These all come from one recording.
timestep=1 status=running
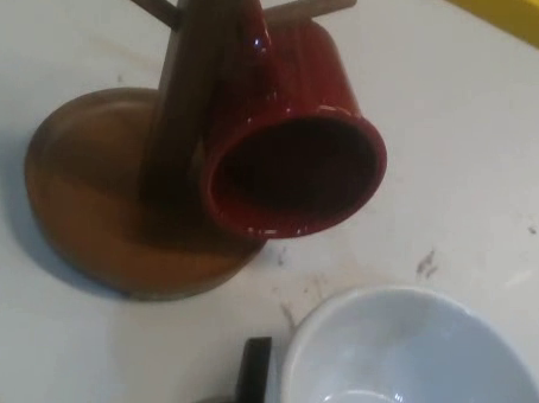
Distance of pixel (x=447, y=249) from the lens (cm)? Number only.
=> 48.9
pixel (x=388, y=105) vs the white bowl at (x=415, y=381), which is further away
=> pixel (x=388, y=105)
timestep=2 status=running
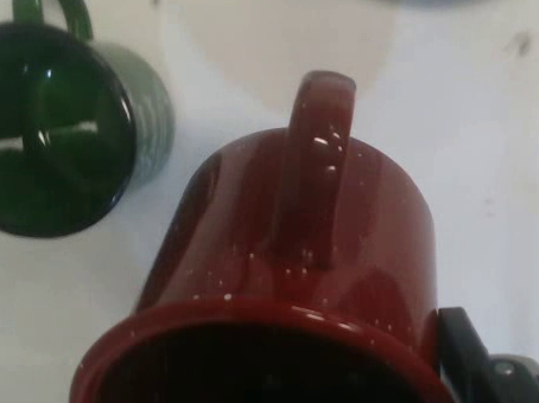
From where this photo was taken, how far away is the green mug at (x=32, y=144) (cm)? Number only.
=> 37.5
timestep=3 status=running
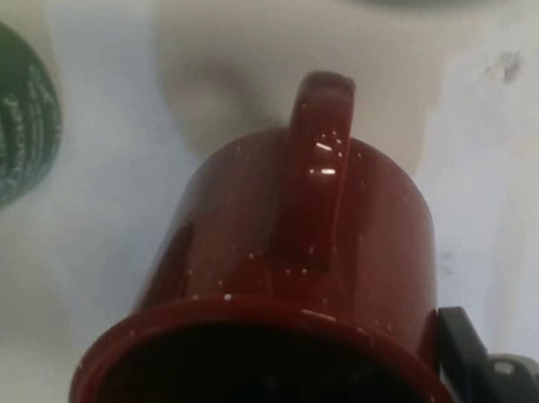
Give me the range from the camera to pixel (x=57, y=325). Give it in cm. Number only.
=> 32.0
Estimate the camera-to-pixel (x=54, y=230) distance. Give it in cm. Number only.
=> 30.7
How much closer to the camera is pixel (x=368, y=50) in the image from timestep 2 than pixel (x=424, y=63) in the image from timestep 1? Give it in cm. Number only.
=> 26.5
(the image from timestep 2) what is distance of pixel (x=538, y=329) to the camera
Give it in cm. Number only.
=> 36.2
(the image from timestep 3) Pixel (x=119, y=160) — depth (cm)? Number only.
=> 29.3
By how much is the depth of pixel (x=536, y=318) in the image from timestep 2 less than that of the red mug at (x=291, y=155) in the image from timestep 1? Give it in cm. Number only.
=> 7.1
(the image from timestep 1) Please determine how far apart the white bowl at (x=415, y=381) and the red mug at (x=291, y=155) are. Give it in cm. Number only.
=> 14.9
